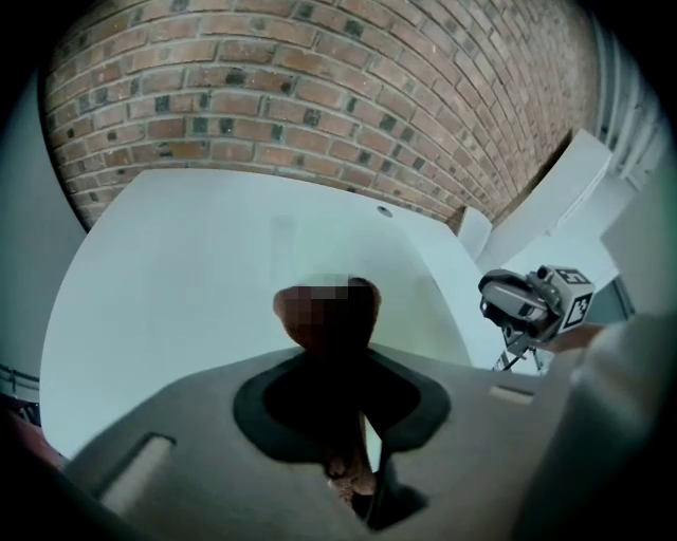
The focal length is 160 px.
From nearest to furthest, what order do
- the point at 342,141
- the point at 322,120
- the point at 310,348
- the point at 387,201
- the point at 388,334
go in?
the point at 310,348
the point at 388,334
the point at 322,120
the point at 342,141
the point at 387,201

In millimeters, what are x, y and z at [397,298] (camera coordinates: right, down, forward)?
(118, 61, 301)

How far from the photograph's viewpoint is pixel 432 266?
42.4cm

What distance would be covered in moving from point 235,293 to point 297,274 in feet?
0.316

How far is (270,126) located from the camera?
0.936ft

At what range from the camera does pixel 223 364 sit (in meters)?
0.144

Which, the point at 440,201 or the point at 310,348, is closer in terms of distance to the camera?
the point at 310,348

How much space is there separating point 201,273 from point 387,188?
582 millimetres

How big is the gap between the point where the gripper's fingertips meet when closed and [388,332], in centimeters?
16.9

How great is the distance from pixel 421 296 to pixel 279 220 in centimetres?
34.6

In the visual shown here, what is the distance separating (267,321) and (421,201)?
2.328ft

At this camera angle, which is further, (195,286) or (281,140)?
(281,140)

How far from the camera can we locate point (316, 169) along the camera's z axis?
0.415 m

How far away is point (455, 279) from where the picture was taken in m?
0.445

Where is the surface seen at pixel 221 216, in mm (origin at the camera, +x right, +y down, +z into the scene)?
(-216, -96, 251)

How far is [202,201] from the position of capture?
25.2cm

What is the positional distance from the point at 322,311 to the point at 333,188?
460 millimetres

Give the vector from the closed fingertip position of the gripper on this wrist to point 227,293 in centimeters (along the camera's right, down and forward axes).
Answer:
(-15.4, -1.9, 7.8)

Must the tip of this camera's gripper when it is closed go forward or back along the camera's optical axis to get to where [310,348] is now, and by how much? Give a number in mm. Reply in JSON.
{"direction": "back", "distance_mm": 25}

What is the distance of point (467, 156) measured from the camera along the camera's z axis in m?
0.442

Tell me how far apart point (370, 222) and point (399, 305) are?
24.0cm

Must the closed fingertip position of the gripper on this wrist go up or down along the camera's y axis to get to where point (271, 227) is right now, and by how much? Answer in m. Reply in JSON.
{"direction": "up", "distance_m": 0.128}

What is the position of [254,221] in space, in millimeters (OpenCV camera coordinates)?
(-157, -87, 275)

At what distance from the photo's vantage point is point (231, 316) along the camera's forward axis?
0.569ft

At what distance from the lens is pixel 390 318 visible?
267mm

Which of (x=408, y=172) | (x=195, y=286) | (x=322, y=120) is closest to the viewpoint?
(x=195, y=286)

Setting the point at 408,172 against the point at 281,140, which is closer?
the point at 281,140
